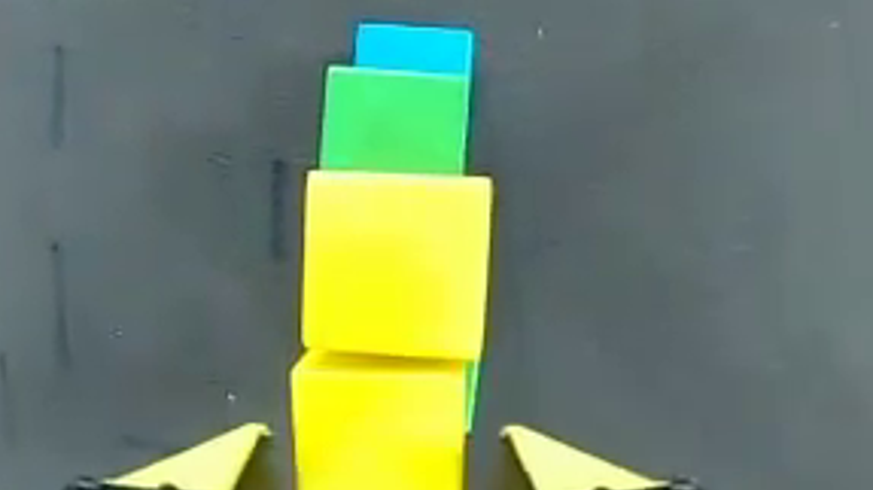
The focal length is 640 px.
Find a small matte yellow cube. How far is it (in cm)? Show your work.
Position in the image: (396, 241)
Endpoints: (305, 260), (488, 270)
Apparent size = √((488 - 305)² + (270 - 260)²) = 183 px
Actual size ≈ 3.0 cm
Depth = focal length · actual size / apparent size = 640 · 3.0 / 183 = 10.5 cm
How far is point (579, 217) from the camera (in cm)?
18.5
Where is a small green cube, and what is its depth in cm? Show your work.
Position in the image: (390, 120)
Endpoints: (325, 117), (468, 126)
Apparent size = √((468 - 325)² + (126 - 117)²) = 143 px
Actual size ≈ 3.0 cm
Depth = focal length · actual size / apparent size = 640 · 3.0 / 143 = 13.4 cm
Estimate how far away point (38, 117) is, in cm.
20.7
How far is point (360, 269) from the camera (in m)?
0.104
